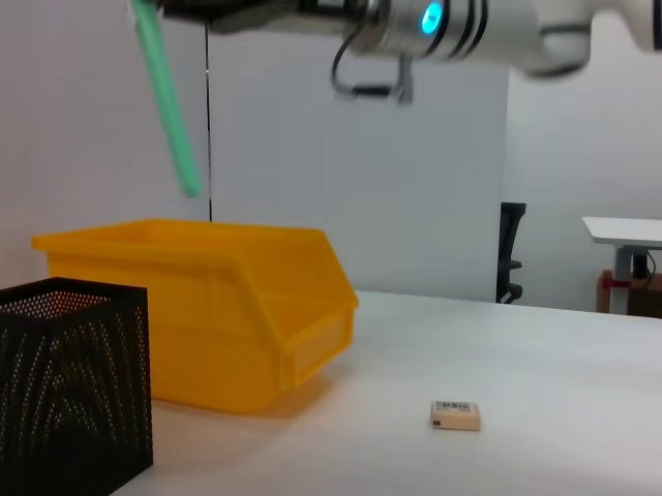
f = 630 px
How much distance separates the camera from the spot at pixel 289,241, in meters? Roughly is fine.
Its depth is about 0.54 m.
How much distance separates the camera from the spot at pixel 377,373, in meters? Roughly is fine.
Its depth is about 0.54 m.
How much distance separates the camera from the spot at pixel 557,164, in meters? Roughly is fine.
Its depth is about 2.58 m.
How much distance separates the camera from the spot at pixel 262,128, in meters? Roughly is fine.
Its depth is about 0.87 m.
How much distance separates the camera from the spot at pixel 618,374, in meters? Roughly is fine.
Its depth is about 0.55 m.
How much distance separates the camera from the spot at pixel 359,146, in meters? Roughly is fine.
Its depth is about 0.84 m.
